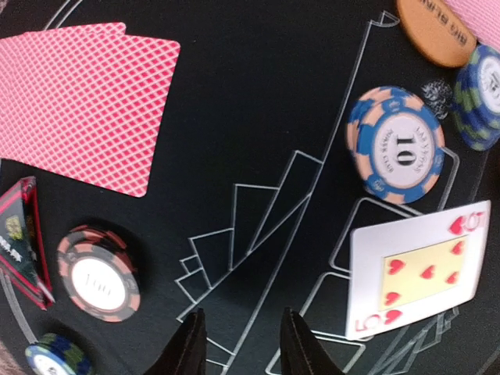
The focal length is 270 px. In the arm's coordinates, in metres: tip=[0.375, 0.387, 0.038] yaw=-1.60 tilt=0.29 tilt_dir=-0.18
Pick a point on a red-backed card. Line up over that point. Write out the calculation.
Red-backed card: at (89, 91)
Where the gripper would land: (242, 300)
Gap right in the picture ≈ -0.062 m
Gap up in the picture ≈ 0.091 m
Picture right, in the arm's axes = (cos(yaw), sin(yaw)) = (cos(-1.60), sin(-1.60)) = (-0.029, -1.000)
Picture up, in the arm's axes = (-sin(yaw), cos(yaw)) = (1.000, -0.029)
Move = gap right × picture right + gap up × picture up = -0.062 × (-0.029, -1.000) + 0.091 × (1.000, -0.029) = (0.093, 0.059) m
Goal = tip + move = (0.375, 0.387) + (0.093, 0.059) = (0.468, 0.446) m
Length of the move = √(0.093² + 0.059²) = 0.110 m
Lined up to begin with (within 0.02 m)? 0.110 ≥ 0.02, so no
